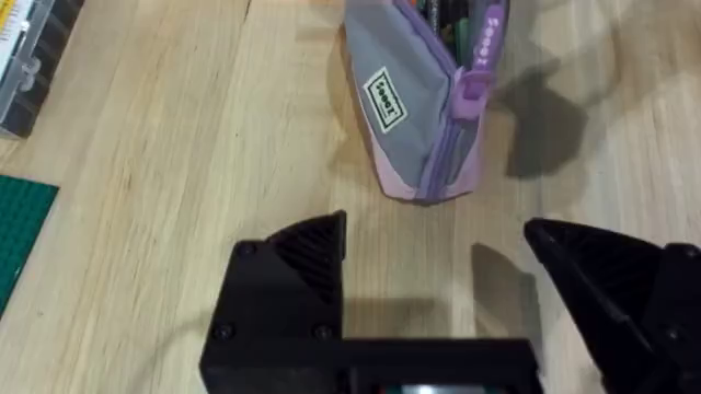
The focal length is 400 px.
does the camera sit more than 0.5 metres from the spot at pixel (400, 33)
No.
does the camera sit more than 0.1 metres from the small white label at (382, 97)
Yes.
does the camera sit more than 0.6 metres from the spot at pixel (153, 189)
No.
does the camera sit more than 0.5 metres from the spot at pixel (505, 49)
No.
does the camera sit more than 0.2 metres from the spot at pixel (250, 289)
No.
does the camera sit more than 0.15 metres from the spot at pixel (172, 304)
Yes.
